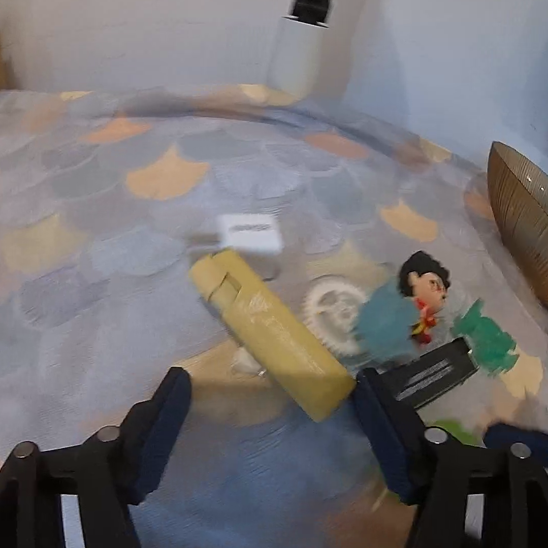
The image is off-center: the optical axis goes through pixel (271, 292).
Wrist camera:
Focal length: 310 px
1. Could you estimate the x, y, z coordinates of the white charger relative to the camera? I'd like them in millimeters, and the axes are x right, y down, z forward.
[-9, -29, 147]
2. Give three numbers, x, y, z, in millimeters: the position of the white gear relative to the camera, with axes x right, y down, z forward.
[29, 12, 144]
